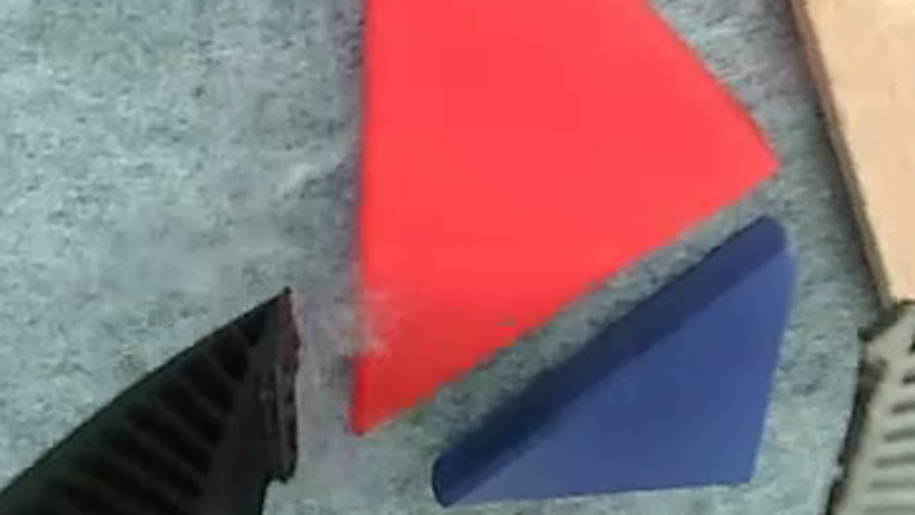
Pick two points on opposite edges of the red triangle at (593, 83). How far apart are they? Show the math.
Physical span ≈ 4.0 cm
Edges: (366, 76), (720, 87)
Span in pixels = √((720 − 366)² + (87 − 76)²) = 354 px
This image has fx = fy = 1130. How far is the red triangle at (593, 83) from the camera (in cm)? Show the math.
Depth = focal length × physical span / span in pixels = 1130 × 4.0 / 354 = 12.8 cm
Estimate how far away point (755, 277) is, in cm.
14.4
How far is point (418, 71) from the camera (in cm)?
12.3
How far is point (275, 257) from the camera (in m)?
0.15
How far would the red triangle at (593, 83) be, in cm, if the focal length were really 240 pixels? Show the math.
Depth = focal length × physical span / span in pixels = 240 × 4.0 / 354 = 2.7 cm
